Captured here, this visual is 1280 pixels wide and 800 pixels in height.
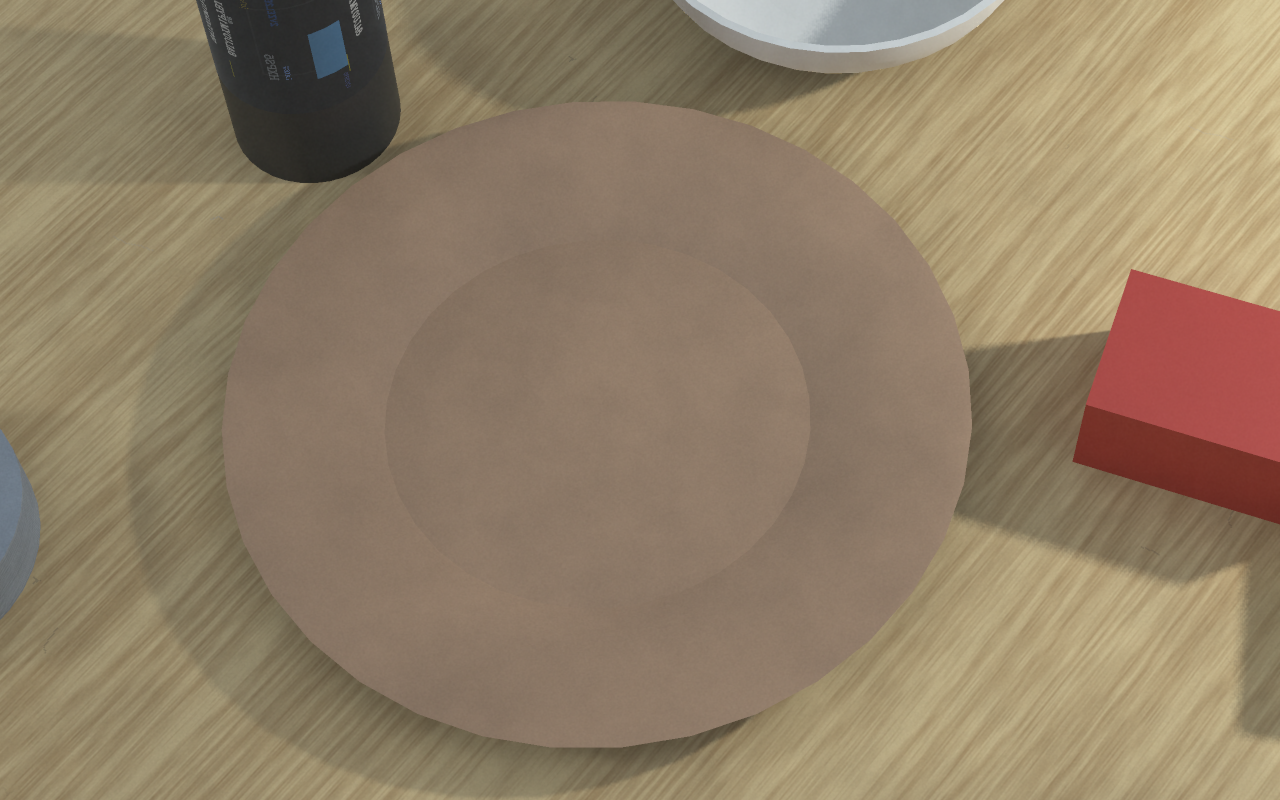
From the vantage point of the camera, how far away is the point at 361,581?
78.2 cm

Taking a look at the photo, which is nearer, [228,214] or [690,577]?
[690,577]

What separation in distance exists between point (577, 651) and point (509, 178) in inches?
7.12

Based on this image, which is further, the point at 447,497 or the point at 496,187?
the point at 496,187

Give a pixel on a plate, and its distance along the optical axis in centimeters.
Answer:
(597, 424), 81.7 centimeters

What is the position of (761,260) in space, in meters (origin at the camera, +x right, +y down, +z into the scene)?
(0.041, -0.047, 0.843)

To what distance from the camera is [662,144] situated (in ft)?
2.832

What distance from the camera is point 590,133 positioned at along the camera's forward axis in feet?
2.842

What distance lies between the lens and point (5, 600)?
789 mm

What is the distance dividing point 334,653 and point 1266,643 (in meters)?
0.288

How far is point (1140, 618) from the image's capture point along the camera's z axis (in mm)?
779

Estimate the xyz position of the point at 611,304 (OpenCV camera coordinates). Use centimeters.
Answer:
(-1.0, -3.2, 84.0)

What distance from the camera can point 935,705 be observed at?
0.766 metres

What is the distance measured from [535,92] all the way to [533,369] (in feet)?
0.390

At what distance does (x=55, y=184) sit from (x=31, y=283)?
4.2 cm

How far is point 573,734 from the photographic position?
2.461 ft

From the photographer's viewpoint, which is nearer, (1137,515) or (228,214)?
(1137,515)

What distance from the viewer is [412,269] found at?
0.845 meters
